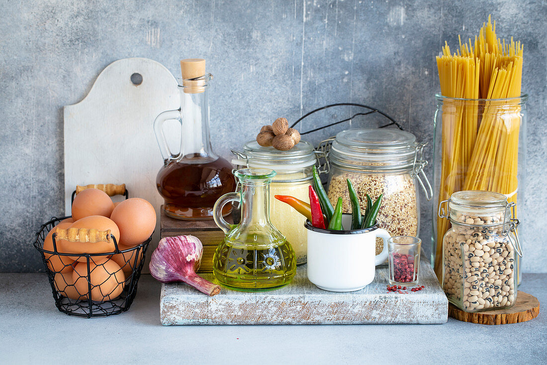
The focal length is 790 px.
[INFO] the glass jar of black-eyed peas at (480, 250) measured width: 0.070 metres
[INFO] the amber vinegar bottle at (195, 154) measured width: 0.066 metres
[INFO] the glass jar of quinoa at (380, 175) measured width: 0.099 metres
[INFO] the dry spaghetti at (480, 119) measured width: 0.075 metres
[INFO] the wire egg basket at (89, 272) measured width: 0.104 metres
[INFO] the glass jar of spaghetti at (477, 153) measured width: 0.092 metres
